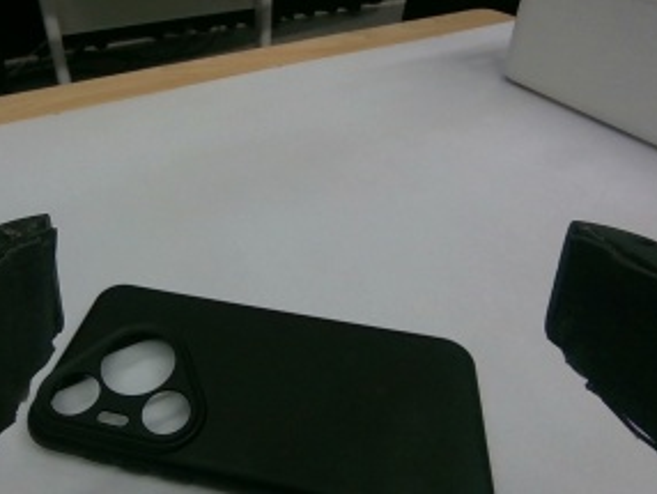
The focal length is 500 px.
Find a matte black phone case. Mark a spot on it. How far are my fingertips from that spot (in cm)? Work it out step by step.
Where the fingertips would meet: pixel (299, 252), depth ≈ 11.4 cm
Matte black phone case: pixel (336, 405), depth ≈ 18.5 cm
Ahead = object depth - fingertip depth = 18.5 - 11.4 = 7.1 cm
Right of the fingertips ≈ 2.0 cm
Down from the fingertips ≈ 6.2 cm
Straight-line distance = sqrt(ahead^2 + right^2 + down^2) = sqrt(7.1^2 + 2.0^2 + 6.2^2) = 9.6 cm
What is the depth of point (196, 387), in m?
0.188
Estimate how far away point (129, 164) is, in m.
0.327
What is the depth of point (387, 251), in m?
0.267
